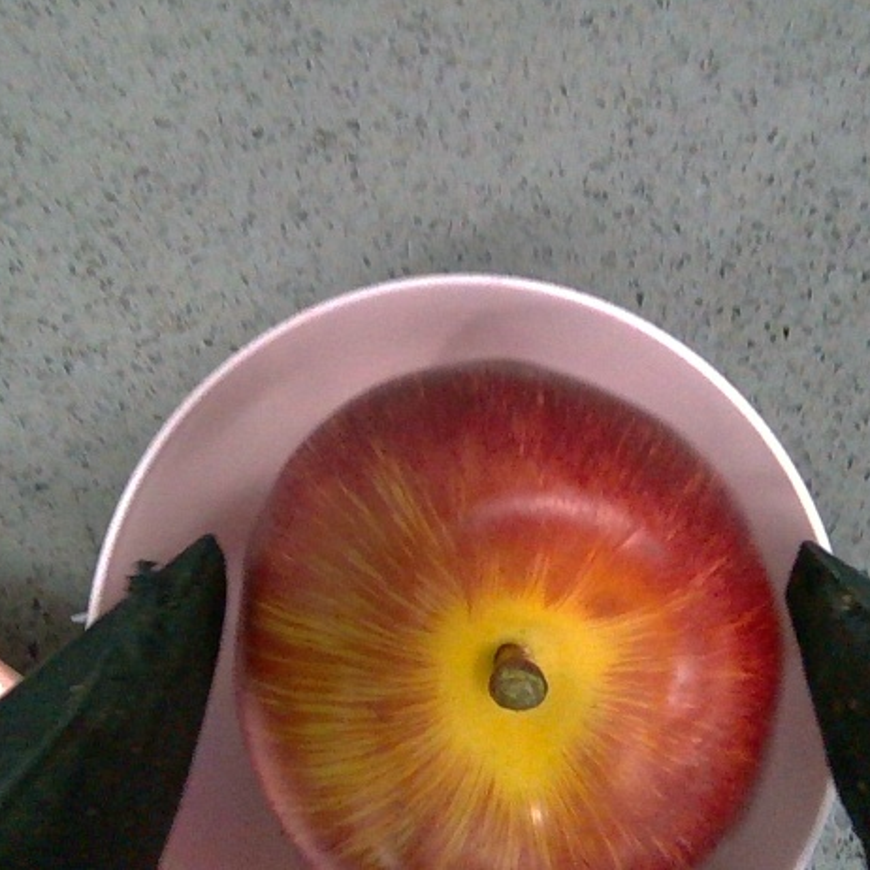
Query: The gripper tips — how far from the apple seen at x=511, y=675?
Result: 2.1 cm
